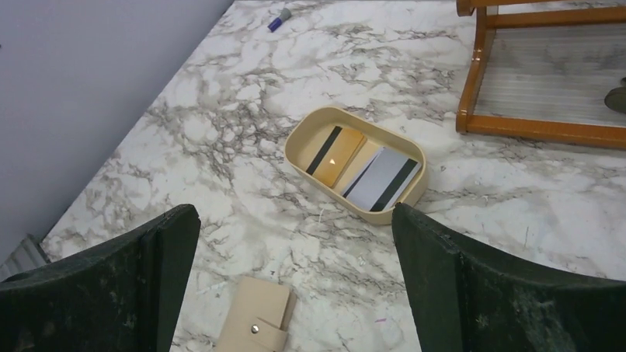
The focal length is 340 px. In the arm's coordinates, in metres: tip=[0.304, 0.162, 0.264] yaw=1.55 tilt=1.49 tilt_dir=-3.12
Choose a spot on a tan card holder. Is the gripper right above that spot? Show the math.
Tan card holder: pixel (254, 332)
Going straight down, the gripper lands at: (401, 316)
Offset right in the image ~ -0.162 m
Offset up in the image ~ -0.007 m
Image right, in the arm's axes = (cos(yaw), sin(yaw)) = (cos(1.55), sin(1.55)) = (0.021, 1.000)
Image up, in the arm's axes = (-sin(yaw), cos(yaw)) = (-1.000, 0.021)
Move = offset right * image right + offset up * image up = -0.162 * (0.021, 1.000) + (-0.007) * (-1.000, 0.021) = (0.004, -0.162) m
Target = tip + move = (0.304, 0.162) + (0.004, -0.162) = (0.308, 0.000) m
Length of the move = sqrt(0.004**2 + (-0.162)**2) = 0.162 m
Lined up (within 0.02 m)? 0.162 >= 0.02, so no
